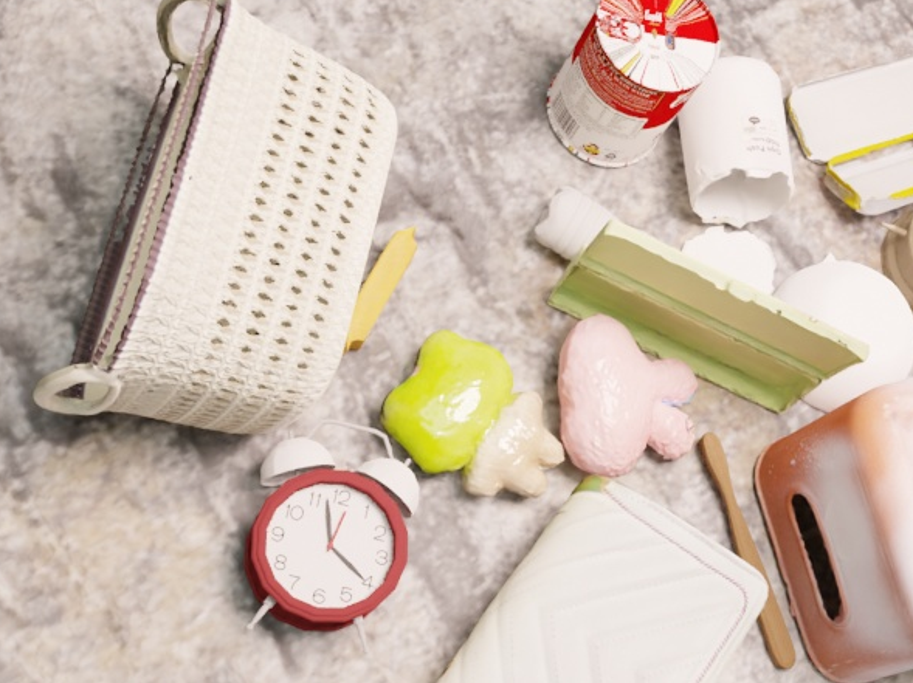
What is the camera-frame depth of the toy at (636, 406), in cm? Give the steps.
Edges: (608, 316), (608, 478)
Real size across the line of sight ≈ 10.7 cm
Size in pixels = 478 − 316 = 162 px
Focal length ≈ 1420 px
Distance from the camera = focal length × real size / size in pixels = 1420 × 10.7 / 162 = 93.8 cm
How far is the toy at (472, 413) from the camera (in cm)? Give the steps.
Edges: (394, 388), (544, 491)
Real size across the line of sight ≈ 11.6 cm
Size in pixels = √((544 − 394)² + (491 − 388)²) = 182 px
Distance from the camera = focal length × real size / size in pixels = 1420 × 11.6 / 182 = 90.5 cm
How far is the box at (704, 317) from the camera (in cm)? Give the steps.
Edges: (575, 260), (824, 378)
Real size across the line of sight ≈ 18.0 cm
Size in pixels = √((824 − 575)² + (378 − 260)²) = 276 px
Distance from the camera = focal length × real size / size in pixels = 1420 × 18.0 / 276 = 92.6 cm
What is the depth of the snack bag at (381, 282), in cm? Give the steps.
Edges: (414, 228), (345, 347)
Real size across the line of sight ≈ 8.9 cm
Size in pixels = √((414 − 345)² + (347 − 228)²) = 138 px
Distance from the camera = focal length × real size / size in pixels = 1420 × 8.9 / 138 = 91.6 cm
